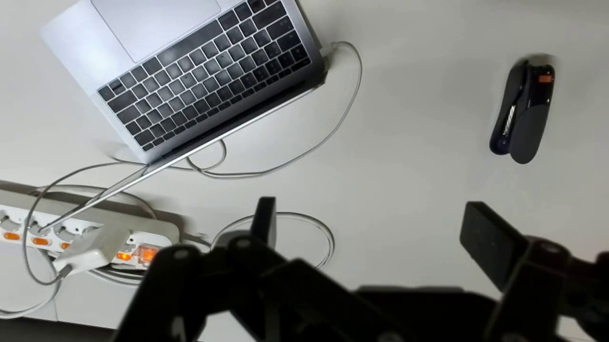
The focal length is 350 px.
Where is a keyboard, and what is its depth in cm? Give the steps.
Position in the image: (244, 51)
Opposite edges: (119, 119), (292, 24)
Size in pixels = √((292 − 119)² + (119 − 24)²) = 197 px
Real size ≈ 27.5 cm
Depth = focal length × real size / size in pixels = 350 × 27.5 / 197 = 48.9 cm
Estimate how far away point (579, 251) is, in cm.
61.9
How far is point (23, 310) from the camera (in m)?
0.67
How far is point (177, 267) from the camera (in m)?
0.10
